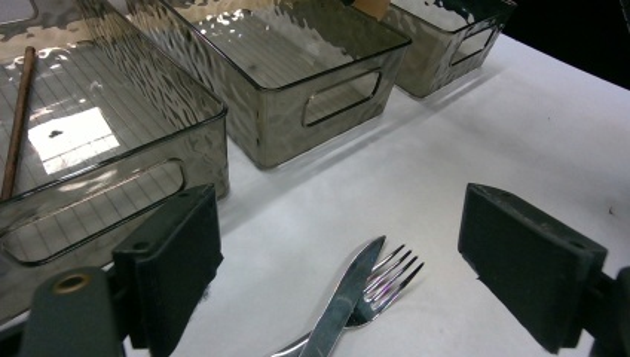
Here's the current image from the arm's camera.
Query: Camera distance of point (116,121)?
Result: 266 mm.
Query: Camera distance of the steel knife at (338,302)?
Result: 191 mm.
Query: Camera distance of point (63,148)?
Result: 241 mm.
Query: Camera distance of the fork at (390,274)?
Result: 213 mm.
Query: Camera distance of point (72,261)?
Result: 168 mm.
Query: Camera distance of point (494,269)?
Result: 84 mm.
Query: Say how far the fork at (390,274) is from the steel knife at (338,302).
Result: 43 mm.
